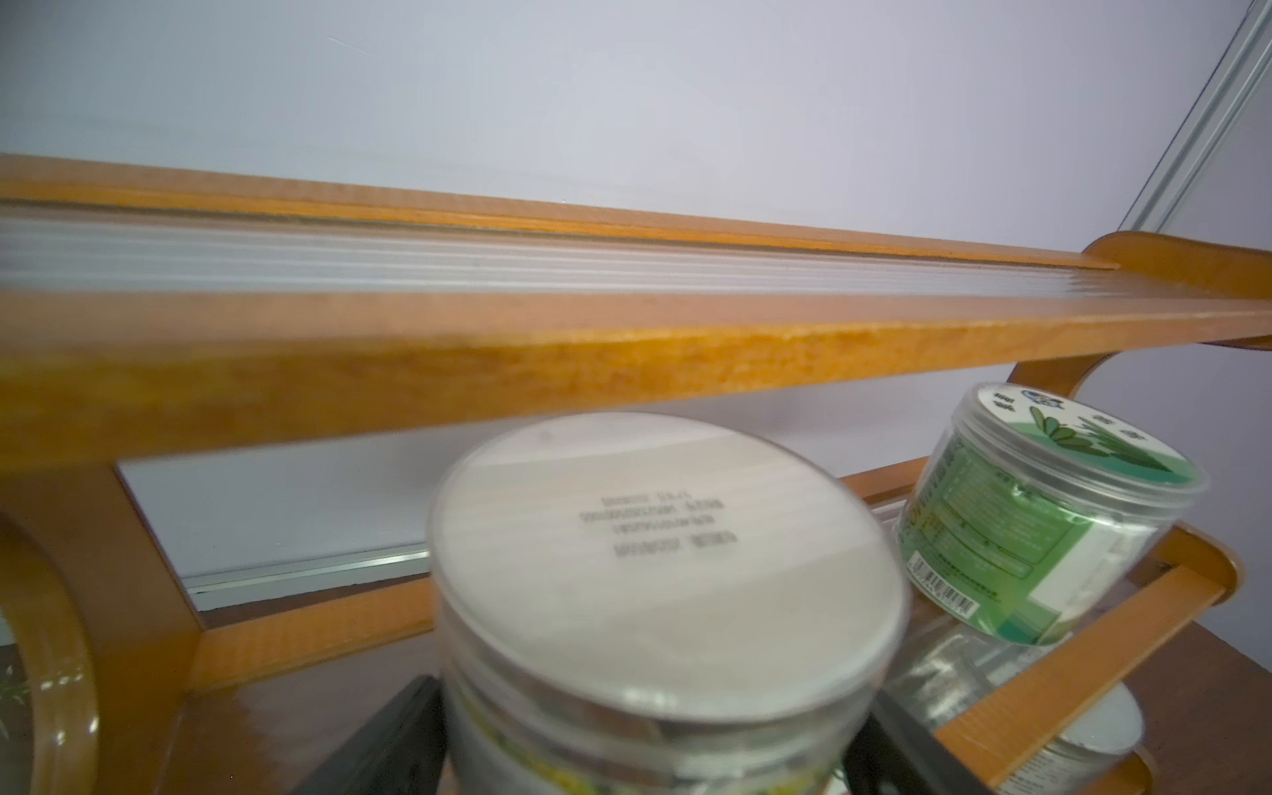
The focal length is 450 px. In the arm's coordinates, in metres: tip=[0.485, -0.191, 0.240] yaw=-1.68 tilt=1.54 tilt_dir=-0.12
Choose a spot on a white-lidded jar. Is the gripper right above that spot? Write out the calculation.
White-lidded jar: at (660, 571)
Where the gripper would land: (637, 684)
Offset right in the image ≈ 0.000 m
Offset up in the image ≈ -0.002 m
Image right, in the arm's axes = (cos(yaw), sin(yaw)) = (cos(-1.68), sin(-1.68)) = (-0.109, -0.994)
Image up, in the arm's axes = (-sin(yaw), cos(yaw)) = (0.994, -0.109)
Move = offset right × image right + offset up × image up = 0.000 × (-0.109, -0.994) + (-0.002) × (0.994, -0.109) = (-0.002, 0.000) m
New position = tip + move = (0.485, -0.191) + (-0.002, 0.000) = (0.483, -0.191) m
Length of the move = √((-0.002)² + 0.000²) = 0.002 m
Lined up (within 0.02 m)? 0.002 < 0.02, so yes
